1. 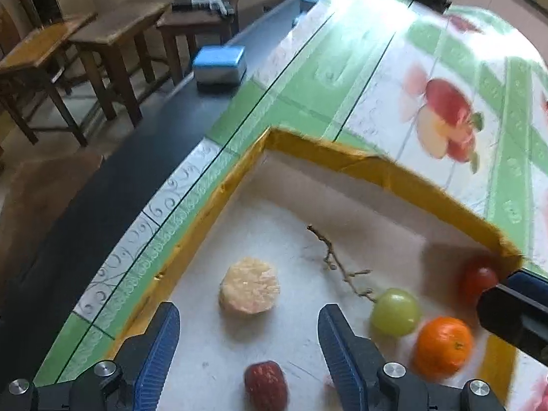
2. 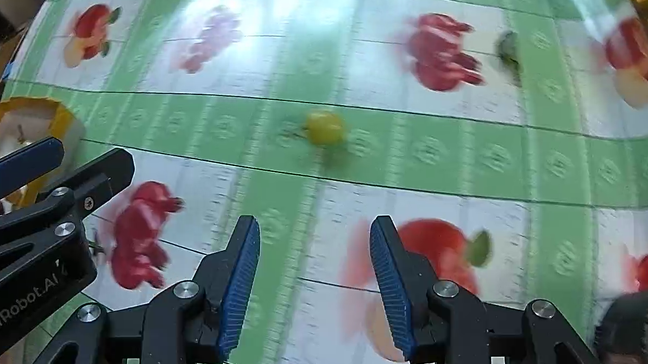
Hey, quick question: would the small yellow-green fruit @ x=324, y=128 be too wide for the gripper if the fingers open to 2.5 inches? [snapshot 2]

No.

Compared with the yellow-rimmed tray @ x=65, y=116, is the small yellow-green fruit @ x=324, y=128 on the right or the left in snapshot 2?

Right.

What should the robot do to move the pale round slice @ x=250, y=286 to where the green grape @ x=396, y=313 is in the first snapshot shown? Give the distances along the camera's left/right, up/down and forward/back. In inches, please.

3.0 inches right, 0.6 inches down, 0.3 inches back.

